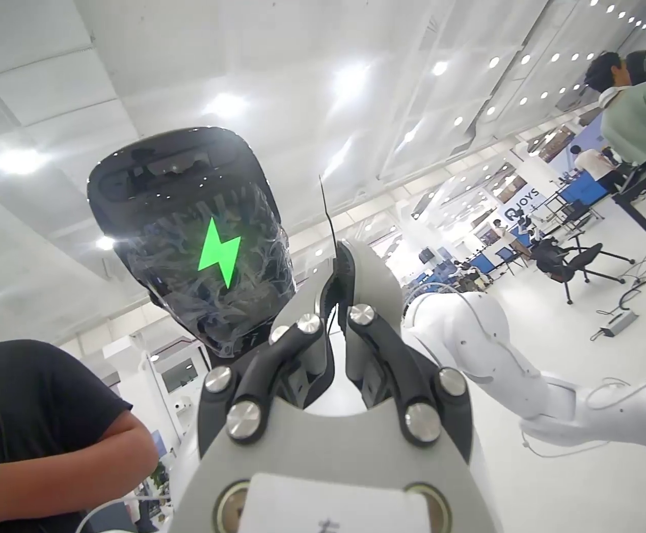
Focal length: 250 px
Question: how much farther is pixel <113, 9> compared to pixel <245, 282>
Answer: 1.58 m.

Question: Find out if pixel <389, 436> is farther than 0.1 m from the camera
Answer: Nope.

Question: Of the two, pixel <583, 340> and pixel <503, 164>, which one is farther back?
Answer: Pixel <503, 164>.

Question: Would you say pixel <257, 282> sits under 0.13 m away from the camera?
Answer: Nope.

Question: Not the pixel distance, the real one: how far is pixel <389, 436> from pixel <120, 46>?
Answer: 3.54 m.

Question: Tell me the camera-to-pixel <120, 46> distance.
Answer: 2.04 m.

